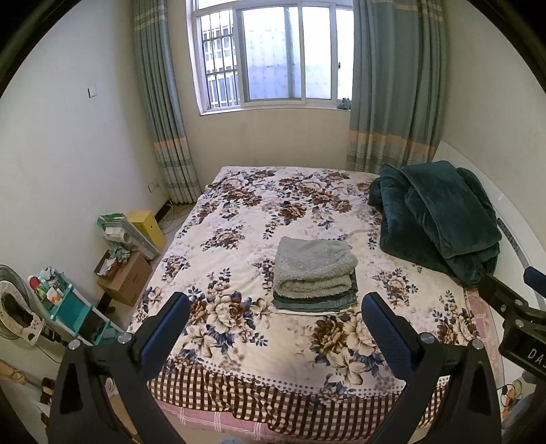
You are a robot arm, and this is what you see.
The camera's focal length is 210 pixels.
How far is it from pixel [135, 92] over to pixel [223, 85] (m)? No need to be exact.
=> Around 0.91 m.
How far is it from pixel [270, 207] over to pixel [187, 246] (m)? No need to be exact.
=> Around 0.57 m.
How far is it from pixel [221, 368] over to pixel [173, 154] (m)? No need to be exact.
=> Around 1.97 m.
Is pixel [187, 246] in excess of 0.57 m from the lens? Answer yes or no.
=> Yes.
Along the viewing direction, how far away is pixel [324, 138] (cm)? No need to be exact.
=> Around 174 cm.
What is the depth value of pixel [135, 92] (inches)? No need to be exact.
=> Around 54 in.
